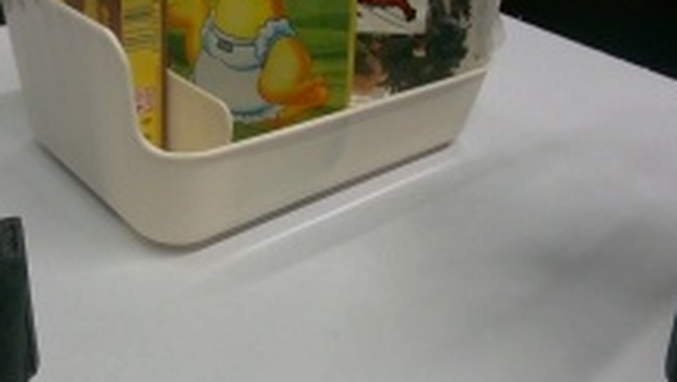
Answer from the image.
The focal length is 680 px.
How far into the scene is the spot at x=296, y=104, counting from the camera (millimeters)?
293 mm.
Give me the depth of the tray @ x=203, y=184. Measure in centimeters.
26 cm.
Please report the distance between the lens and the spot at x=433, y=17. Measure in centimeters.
35 cm.
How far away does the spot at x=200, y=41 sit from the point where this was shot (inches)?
11 in.
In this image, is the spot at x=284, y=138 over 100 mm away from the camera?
Yes.
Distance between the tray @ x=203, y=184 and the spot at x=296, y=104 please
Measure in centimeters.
6 cm.
